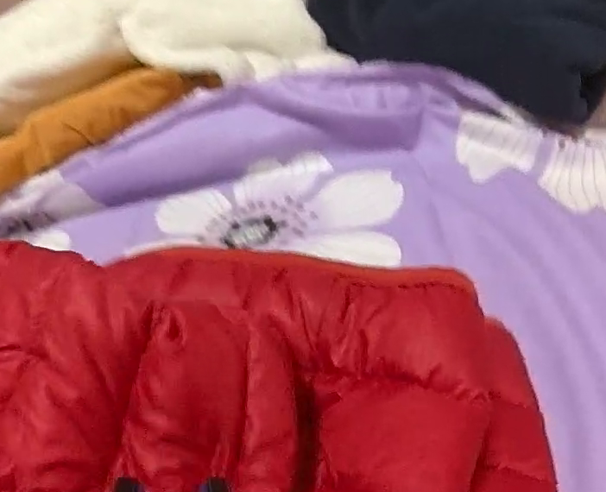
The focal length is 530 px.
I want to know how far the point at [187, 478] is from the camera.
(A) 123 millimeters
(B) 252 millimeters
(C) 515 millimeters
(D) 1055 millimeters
A
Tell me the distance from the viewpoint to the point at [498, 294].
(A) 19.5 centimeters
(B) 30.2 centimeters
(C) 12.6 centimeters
B
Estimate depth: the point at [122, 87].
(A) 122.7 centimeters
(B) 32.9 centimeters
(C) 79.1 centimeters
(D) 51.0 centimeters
D
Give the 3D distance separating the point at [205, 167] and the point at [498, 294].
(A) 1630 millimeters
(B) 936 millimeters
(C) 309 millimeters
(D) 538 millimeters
C
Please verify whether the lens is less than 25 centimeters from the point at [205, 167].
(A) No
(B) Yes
A
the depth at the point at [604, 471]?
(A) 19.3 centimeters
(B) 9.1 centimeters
A
